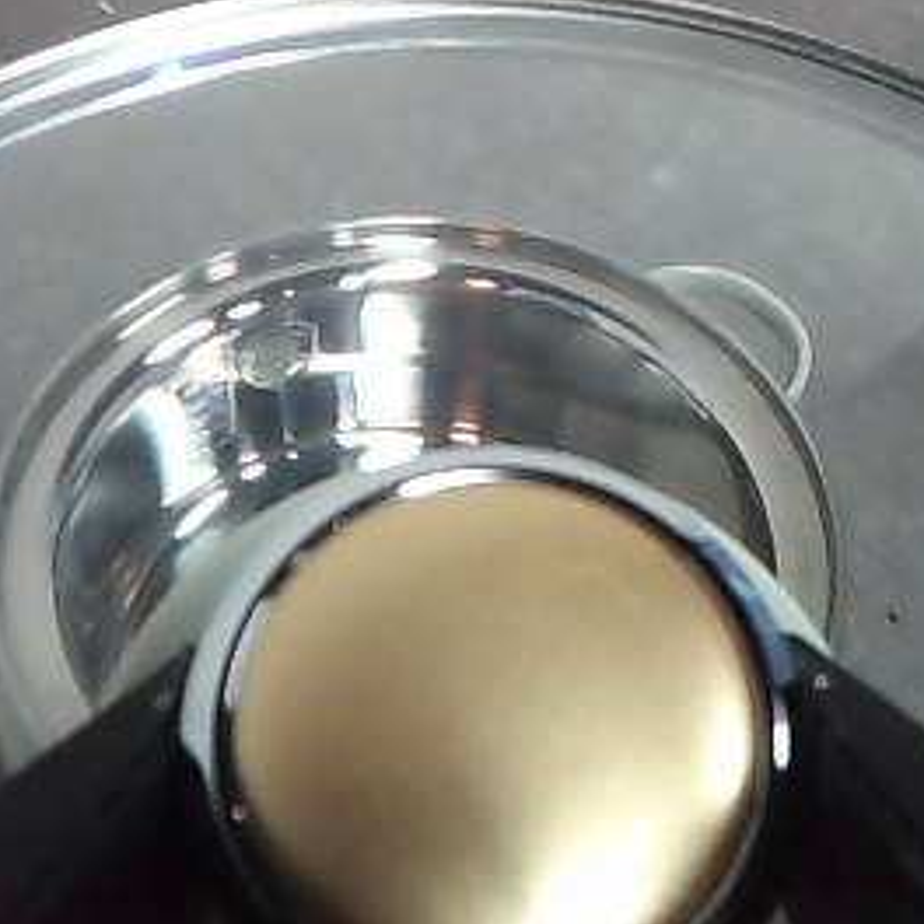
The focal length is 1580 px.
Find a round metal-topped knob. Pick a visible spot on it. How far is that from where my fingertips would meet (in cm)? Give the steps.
Where the fingertips would meet: at (490, 694), depth ~ 13.3 cm
Round metal-topped knob: at (502, 701), depth ~ 10.2 cm
Forward = object depth - fingertip depth = 10.2 - 13.3 = -3.1 cm
Right of the fingertips ~ 0.1 cm
Down from the fingertips ~ -0.6 cm
Total distance = sqrt(forward**2 + right**2 + down**2) = sqrt((-3.1)**2 + 0.1**2 + (-0.6)**2) = 3.2 cm
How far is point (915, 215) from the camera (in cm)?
73.8
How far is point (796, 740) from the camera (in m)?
0.112
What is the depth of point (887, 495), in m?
0.630
